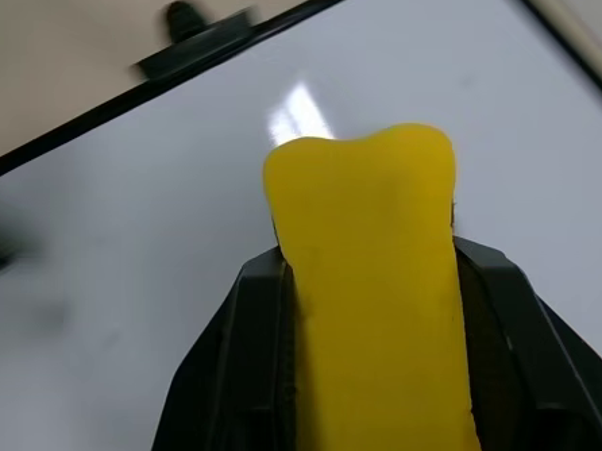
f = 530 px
how far away is point (462, 372) from the camera in this shot
Report lengths in inches. Tell me briefly. Answer: About 3.2 in from the camera.
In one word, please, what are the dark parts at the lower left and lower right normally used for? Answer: gripping
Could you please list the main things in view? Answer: yellow object, black gripper fingers, white surface, black knob-like part
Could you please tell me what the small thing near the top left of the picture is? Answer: a black knob-like part
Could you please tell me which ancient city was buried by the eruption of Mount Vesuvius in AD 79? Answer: The Roman city of Pompeii was buried by that eruption.
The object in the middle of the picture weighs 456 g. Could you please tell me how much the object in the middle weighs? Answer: 456 g
